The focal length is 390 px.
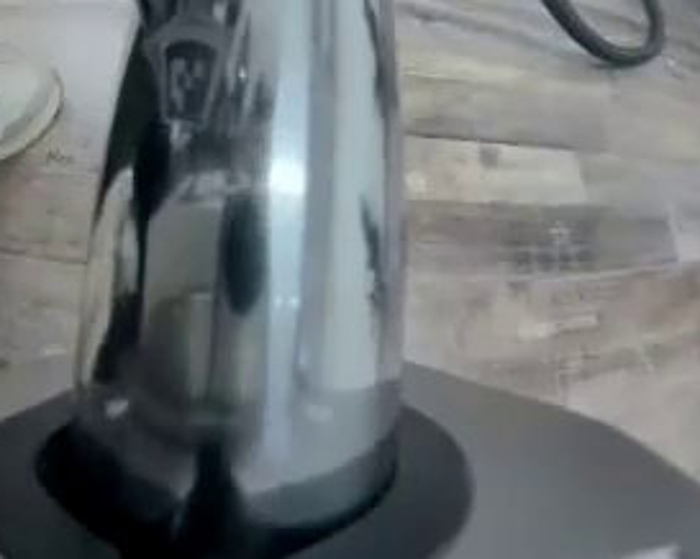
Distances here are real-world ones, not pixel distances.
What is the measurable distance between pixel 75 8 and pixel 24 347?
48.0 centimetres

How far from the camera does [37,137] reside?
337 millimetres

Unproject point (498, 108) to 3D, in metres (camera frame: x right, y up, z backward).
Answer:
(0.239, 0.243, -0.564)

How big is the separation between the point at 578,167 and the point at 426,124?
273mm

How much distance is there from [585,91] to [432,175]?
15.98 inches

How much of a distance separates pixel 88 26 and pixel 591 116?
2.759ft

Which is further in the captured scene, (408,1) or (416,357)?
(408,1)

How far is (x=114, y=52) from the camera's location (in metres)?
0.39

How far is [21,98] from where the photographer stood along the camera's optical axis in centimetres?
29.7

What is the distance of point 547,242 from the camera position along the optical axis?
55.0cm

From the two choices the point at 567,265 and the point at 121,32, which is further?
the point at 567,265

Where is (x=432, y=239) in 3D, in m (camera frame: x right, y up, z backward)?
(0.101, 0.046, -0.494)

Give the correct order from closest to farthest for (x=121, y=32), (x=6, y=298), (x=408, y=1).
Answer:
(x=6, y=298), (x=121, y=32), (x=408, y=1)

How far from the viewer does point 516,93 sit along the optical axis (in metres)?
0.58

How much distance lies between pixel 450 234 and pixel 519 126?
0.23m

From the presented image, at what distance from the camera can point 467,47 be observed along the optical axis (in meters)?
0.57

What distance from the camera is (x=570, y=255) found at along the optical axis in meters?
0.56

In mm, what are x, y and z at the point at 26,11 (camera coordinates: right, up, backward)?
(-468, 374, -344)

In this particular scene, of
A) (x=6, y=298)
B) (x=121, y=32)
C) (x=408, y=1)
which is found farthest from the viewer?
(x=408, y=1)

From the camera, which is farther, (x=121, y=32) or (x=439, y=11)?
(x=439, y=11)

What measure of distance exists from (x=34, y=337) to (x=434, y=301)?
44.9 cm

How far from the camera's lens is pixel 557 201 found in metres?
0.57

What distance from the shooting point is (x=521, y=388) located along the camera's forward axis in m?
0.51
